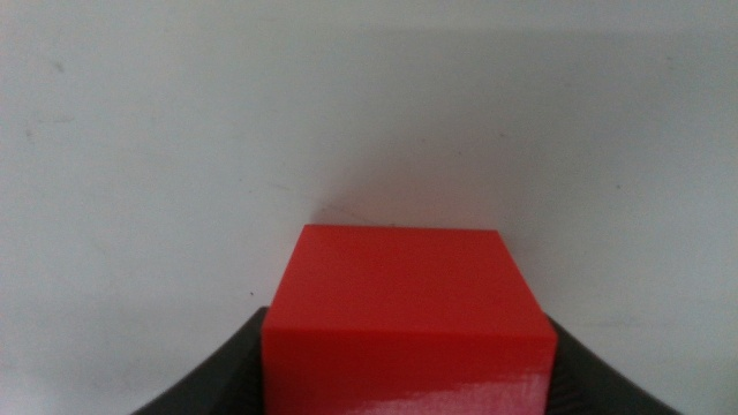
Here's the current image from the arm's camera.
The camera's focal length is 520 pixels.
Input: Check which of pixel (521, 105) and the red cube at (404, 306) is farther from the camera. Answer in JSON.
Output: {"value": "pixel (521, 105)"}
